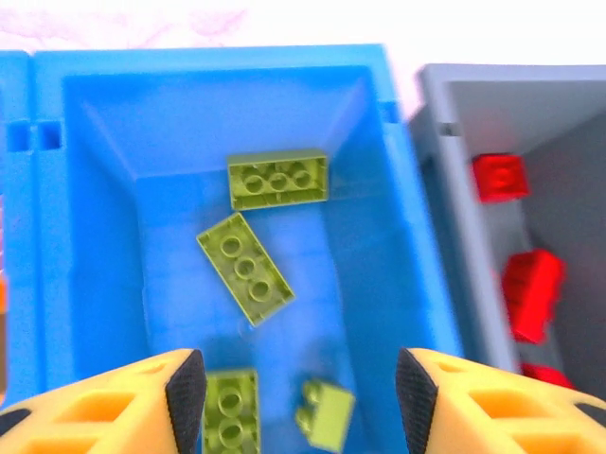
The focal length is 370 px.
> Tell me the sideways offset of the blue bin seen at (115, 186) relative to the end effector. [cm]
Left 9.9cm
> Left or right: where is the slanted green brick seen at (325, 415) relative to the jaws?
Right
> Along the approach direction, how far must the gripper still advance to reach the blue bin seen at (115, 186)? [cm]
Approx. 12.2cm
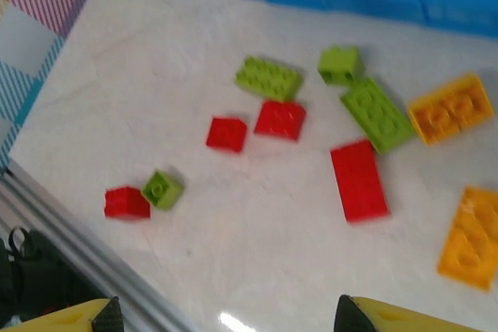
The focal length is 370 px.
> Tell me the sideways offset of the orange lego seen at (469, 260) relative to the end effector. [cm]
Right 16.0cm
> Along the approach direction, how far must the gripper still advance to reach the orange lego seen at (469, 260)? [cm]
Approx. 12.4cm
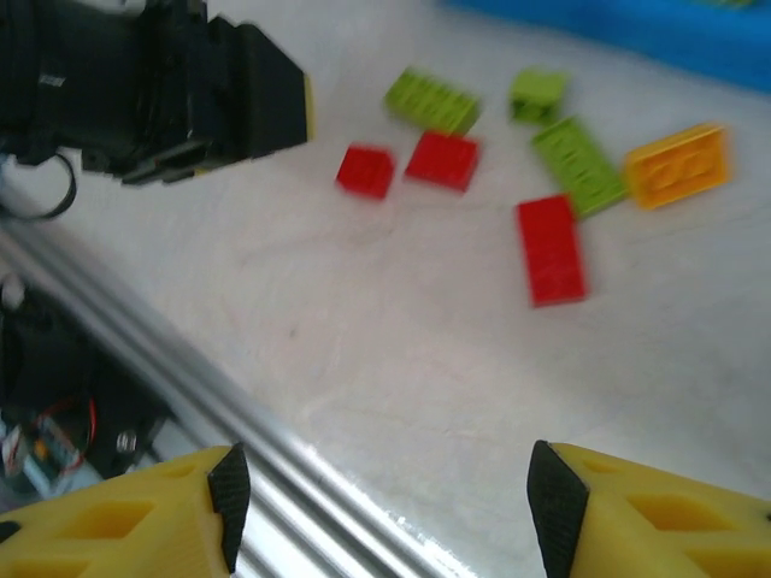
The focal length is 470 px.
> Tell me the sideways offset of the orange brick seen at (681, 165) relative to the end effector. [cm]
Right 16.5cm
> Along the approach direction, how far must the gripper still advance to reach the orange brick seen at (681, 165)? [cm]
Approx. 19.7cm
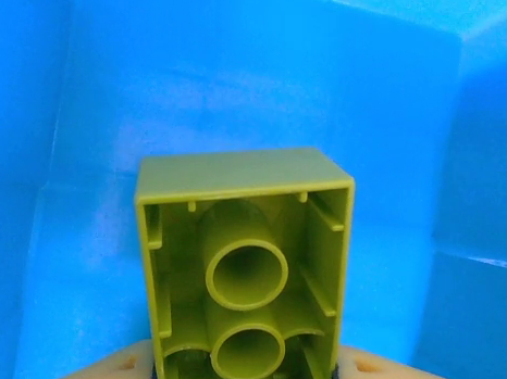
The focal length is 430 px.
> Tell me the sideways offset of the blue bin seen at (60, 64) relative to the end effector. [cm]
Left 5.3cm
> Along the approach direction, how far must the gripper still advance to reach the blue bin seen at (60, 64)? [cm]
Approx. 6.0cm
